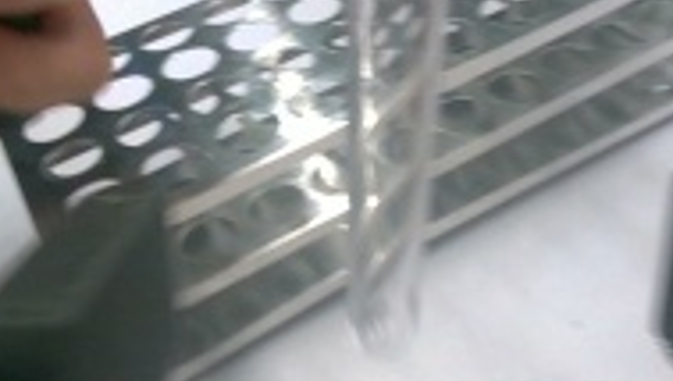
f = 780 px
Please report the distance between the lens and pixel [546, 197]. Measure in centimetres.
28.4
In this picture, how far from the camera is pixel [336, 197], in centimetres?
24.3
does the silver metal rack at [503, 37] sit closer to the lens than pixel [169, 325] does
No
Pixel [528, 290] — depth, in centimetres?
25.4
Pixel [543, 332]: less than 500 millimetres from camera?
Yes
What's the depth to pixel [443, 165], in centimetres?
25.0
